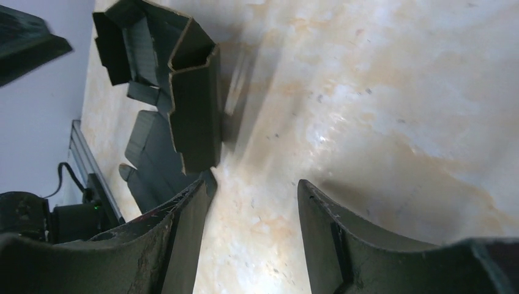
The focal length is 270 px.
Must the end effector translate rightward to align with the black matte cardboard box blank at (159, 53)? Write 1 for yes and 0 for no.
0
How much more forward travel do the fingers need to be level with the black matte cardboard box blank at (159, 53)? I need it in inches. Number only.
6.0
